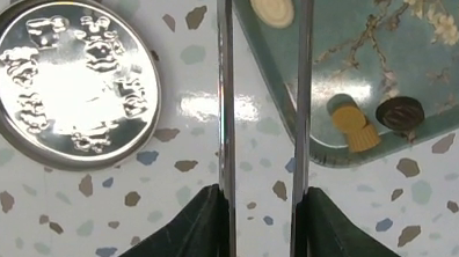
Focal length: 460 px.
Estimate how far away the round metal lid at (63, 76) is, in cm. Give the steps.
Physical span ≈ 13.8 cm
Edge pixels: (19, 2), (115, 161)
Apparent span = √((115 - 19)² + (161 - 2)²) = 186 px
Depth = focal length × physical span / apparent span = 460 × 13.8 / 186 = 34.1 cm
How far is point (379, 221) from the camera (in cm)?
40.3
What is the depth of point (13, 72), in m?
0.347
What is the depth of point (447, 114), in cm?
36.0
